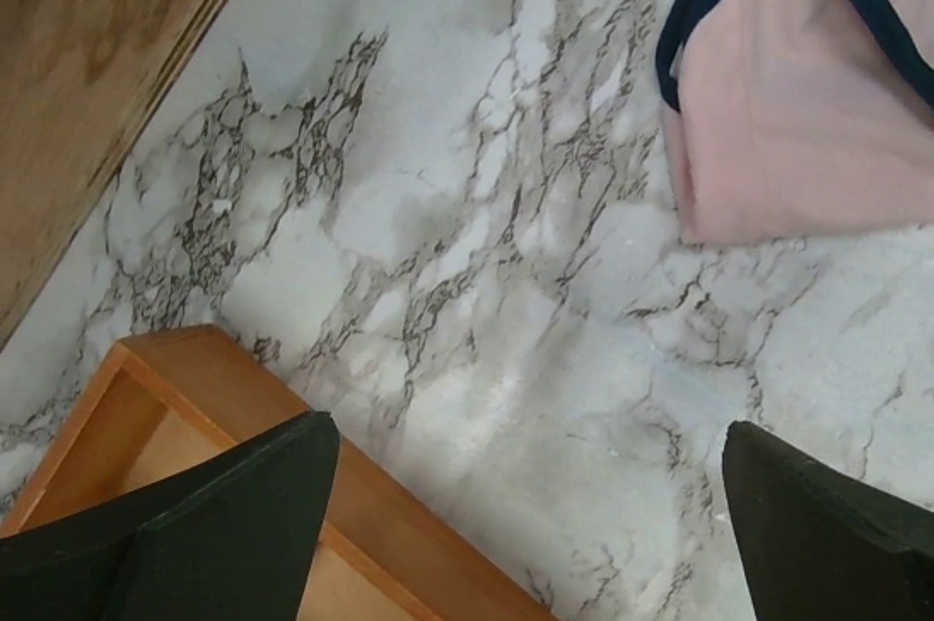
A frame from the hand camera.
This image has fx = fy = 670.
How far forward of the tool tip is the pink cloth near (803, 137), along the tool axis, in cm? ~11 cm
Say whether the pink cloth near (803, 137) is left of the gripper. no
